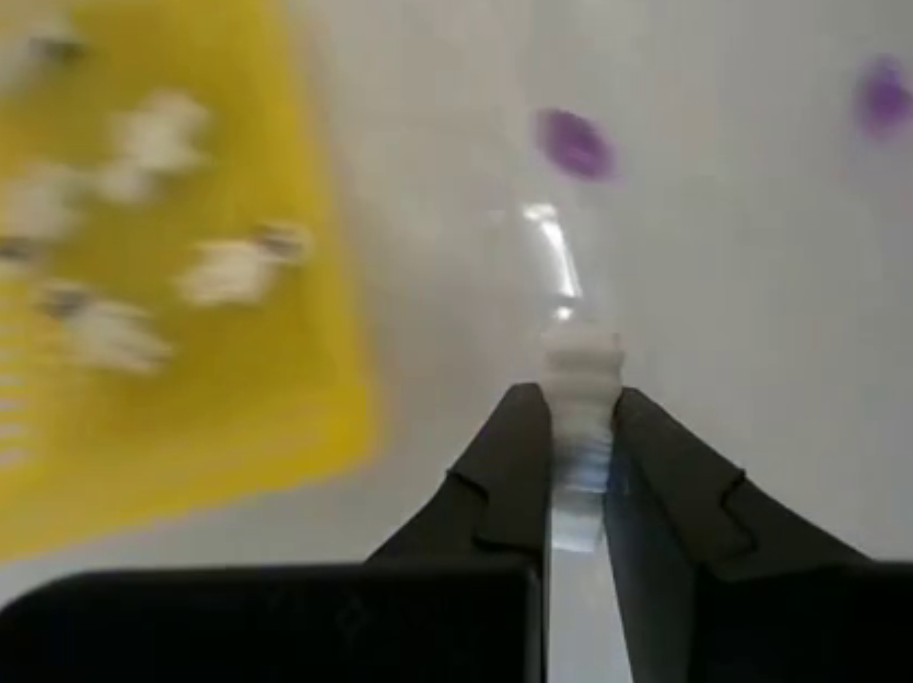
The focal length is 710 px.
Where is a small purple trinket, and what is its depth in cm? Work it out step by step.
Location: (576, 147)
Edge pixels: (542, 112), (606, 176)
Size in the image = √((606 − 542)² + (176 − 112)²) = 91 px
Physical size ≈ 2.7 cm
Depth = focal length × physical size ÷ size in the image = 710 × 2.7 ÷ 91 = 21.1 cm
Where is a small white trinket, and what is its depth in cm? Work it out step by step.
Location: (230, 279)
Edge pixels: (177, 288), (310, 248)
Size in the image = √((310 − 177)² + (288 − 248)²) = 139 px
Physical size ≈ 3.9 cm
Depth = focal length × physical size ÷ size in the image = 710 × 3.9 ÷ 139 = 19.9 cm
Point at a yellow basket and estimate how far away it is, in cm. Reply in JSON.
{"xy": [3, 454], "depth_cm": 18.0}
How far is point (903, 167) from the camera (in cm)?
21.9
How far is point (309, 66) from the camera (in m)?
0.208
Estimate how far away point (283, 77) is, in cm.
19.8
